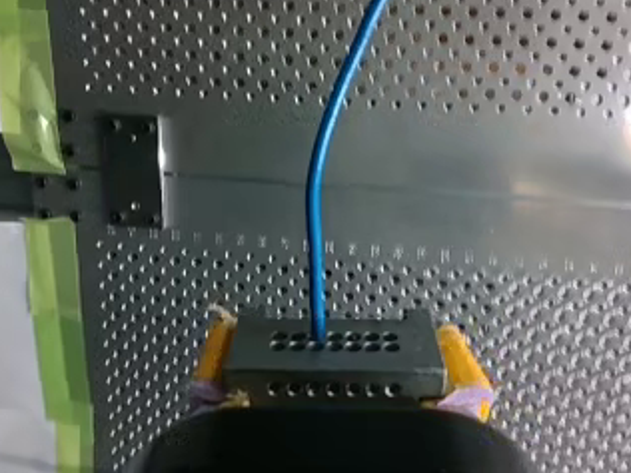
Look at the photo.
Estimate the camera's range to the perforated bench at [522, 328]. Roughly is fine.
In this image, the depth of the perforated bench at [522, 328] is roughly 519 millimeters.
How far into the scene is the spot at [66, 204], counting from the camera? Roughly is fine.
The camera is separated from the spot at [66, 204] by 556 millimeters.
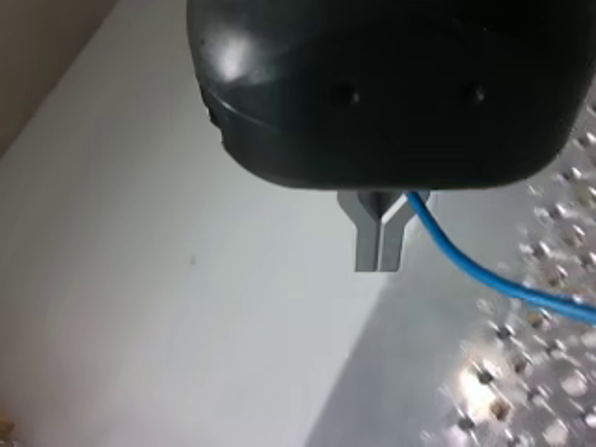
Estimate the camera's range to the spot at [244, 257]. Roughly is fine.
In this image, the depth of the spot at [244, 257] is roughly 1196 millimeters.
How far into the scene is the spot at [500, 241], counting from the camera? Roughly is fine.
The camera is separated from the spot at [500, 241] by 246 millimeters.
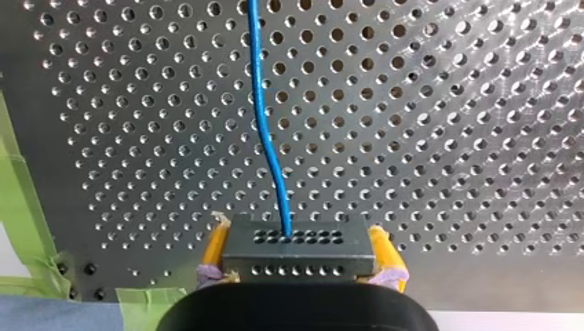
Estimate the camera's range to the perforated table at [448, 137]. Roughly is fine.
In this image, the depth of the perforated table at [448, 137] is roughly 287 millimeters.
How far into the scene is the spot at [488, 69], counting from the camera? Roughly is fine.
The camera is separated from the spot at [488, 69] by 265 millimeters.
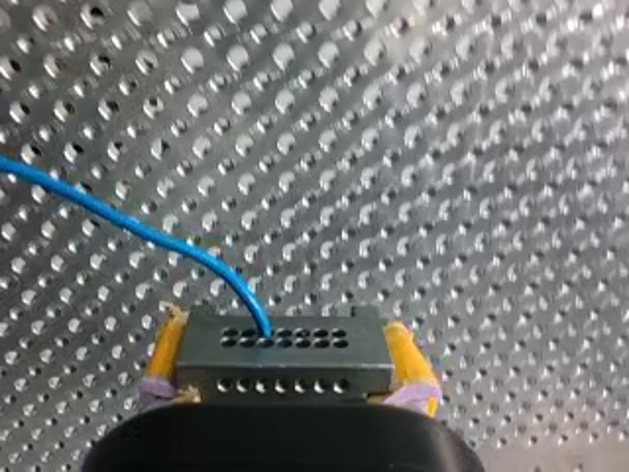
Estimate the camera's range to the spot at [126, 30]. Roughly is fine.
In this image, the depth of the spot at [126, 30] is roughly 243 millimeters.
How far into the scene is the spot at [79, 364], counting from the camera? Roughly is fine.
The camera is separated from the spot at [79, 364] by 317 millimeters.
